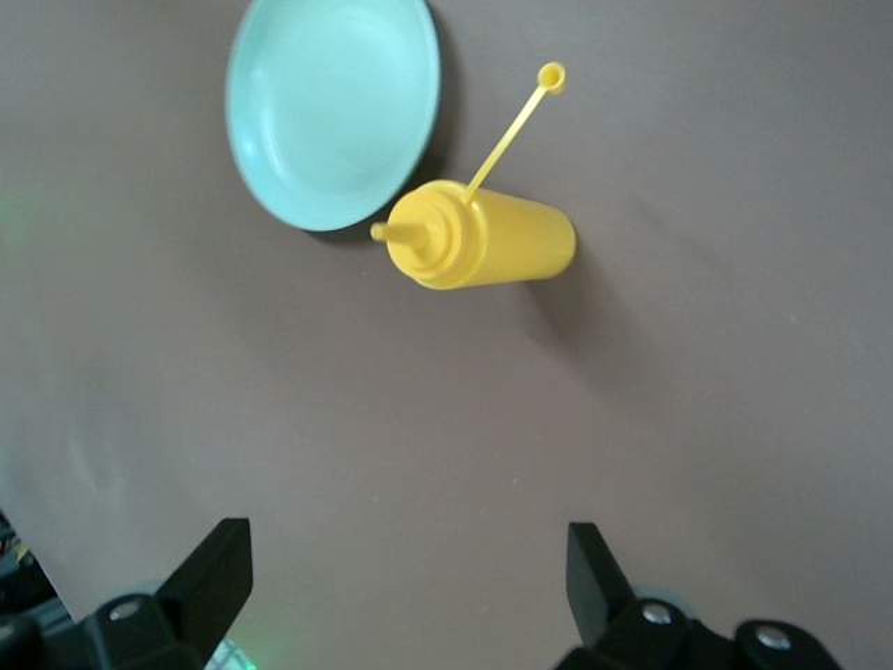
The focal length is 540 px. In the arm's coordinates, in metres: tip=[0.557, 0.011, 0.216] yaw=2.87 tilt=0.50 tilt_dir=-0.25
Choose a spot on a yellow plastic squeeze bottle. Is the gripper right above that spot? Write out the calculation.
Yellow plastic squeeze bottle: at (454, 236)
Spot straight below the gripper: (586, 391)
Gap right in the image ≈ -0.019 m
Gap up in the image ≈ 0.093 m
Image right, in the arm's axes = (cos(yaw), sin(yaw)) = (cos(2.87), sin(2.87)) = (-0.963, 0.268)
Image up, in the arm's axes = (-sin(yaw), cos(yaw)) = (-0.268, -0.963)
Move = gap right × image right + gap up × image up = -0.019 × (-0.963, 0.268) + 0.093 × (-0.268, -0.963) = (-0.007, -0.095) m
New position = tip + move = (0.557, 0.011) + (-0.007, -0.095) = (0.550, -0.084) m
Length of the move = √((-0.007)² + (-0.095)²) = 0.095 m
Lined up (within 0.02 m)? 0.095 ≥ 0.02, so no
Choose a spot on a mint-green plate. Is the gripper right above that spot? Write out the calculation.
Mint-green plate: at (332, 83)
Spot straight below the gripper: (586, 391)
Gap right in the image ≈ -0.198 m
Gap up in the image ≈ 0.222 m
Image right, in the arm's axes = (cos(yaw), sin(yaw)) = (cos(2.87), sin(2.87)) = (-0.963, 0.268)
Image up, in the arm's axes = (-sin(yaw), cos(yaw)) = (-0.268, -0.963)
Move = gap right × image right + gap up × image up = -0.198 × (-0.963, 0.268) + 0.222 × (-0.268, -0.963) = (0.131, -0.267) m
New position = tip + move = (0.557, 0.011) + (0.131, -0.267) = (0.688, -0.256) m
Length of the move = √(0.131² + (-0.267)²) = 0.297 m
Lined up (within 0.02 m)? 0.297 ≥ 0.02, so no
